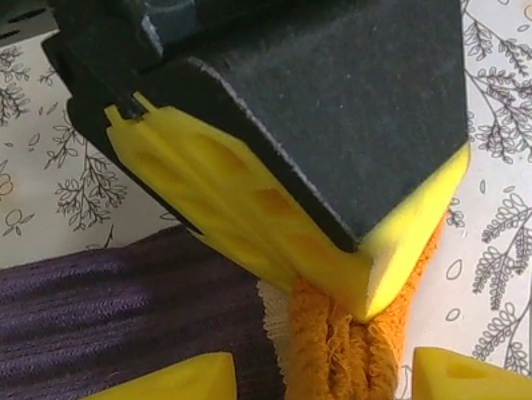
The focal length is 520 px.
Estimate the left/right move needed to align the gripper with the thick orange cuff at 332,377. (Unit: cm) Digits only. Positive means right.

0.2

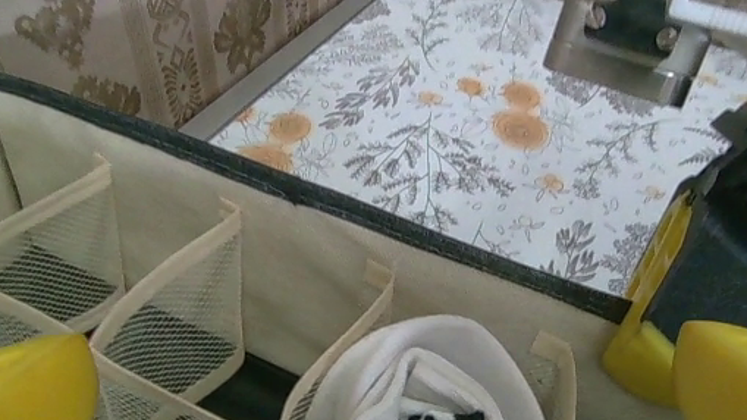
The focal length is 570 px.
Estimate the left/right move needed to align the gripper with the rolled white sock at 421,419. (Unit: cm) Digits only. Count right as positive.

1.3

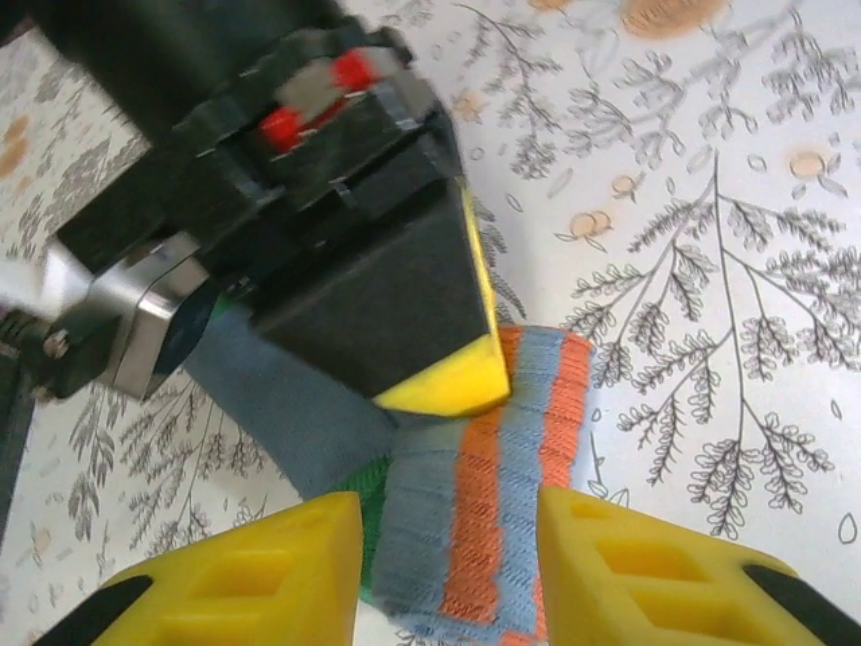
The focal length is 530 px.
Estimate the left/right move needed to align the gripper with the striped cuff at 518,485. (Unit: cm) Digits only. Count right as positive.

1.9

